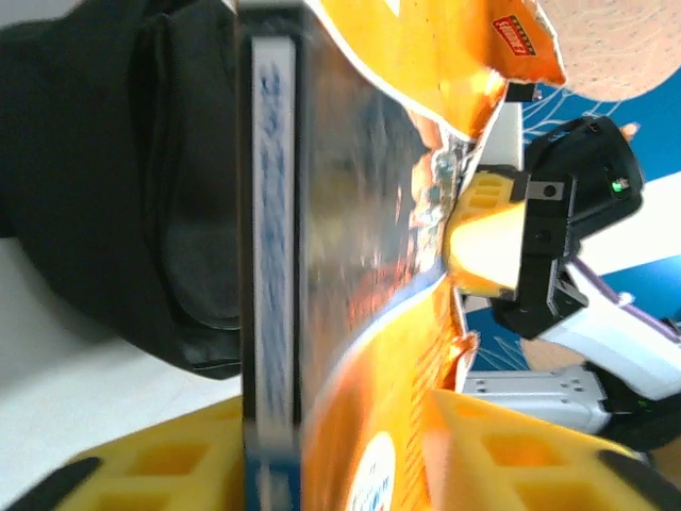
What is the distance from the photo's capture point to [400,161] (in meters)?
0.090

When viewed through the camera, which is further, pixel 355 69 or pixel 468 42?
pixel 468 42

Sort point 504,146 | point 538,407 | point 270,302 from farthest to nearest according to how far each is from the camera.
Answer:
point 538,407
point 504,146
point 270,302

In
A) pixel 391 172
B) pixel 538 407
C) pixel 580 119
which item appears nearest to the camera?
pixel 391 172

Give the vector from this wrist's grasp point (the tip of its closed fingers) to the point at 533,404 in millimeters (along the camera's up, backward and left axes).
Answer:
(-122, -342, -201)

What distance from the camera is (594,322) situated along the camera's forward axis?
34.2cm

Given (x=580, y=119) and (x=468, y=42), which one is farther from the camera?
(x=580, y=119)

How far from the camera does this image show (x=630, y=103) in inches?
25.14

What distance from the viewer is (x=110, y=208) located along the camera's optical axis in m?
0.249

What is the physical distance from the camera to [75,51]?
0.833 ft

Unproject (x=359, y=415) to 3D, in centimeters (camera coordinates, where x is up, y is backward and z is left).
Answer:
(-3.0, -7.9, -0.3)

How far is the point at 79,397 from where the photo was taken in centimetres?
27.0

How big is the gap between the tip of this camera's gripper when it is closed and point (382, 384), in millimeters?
11

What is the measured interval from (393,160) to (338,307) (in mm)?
36

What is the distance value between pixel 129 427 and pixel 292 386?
0.300 metres

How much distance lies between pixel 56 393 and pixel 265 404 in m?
0.271

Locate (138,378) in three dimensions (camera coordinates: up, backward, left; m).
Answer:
(-0.094, -0.317, 0.154)

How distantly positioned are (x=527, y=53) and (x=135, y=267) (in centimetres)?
23.4

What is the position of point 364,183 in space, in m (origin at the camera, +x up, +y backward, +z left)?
(0.012, -0.072, -0.004)

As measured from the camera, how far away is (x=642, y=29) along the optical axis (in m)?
0.616

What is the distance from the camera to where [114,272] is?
0.260 metres

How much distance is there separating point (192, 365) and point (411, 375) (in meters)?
0.207

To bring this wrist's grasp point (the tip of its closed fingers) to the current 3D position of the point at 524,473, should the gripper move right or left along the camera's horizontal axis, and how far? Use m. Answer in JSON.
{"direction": "right", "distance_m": 0.025}

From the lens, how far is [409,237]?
10.3cm

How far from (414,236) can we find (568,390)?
43.1cm

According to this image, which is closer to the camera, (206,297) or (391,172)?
(391,172)

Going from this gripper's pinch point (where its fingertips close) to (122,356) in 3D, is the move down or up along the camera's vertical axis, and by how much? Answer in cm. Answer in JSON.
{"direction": "down", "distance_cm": 4.1}
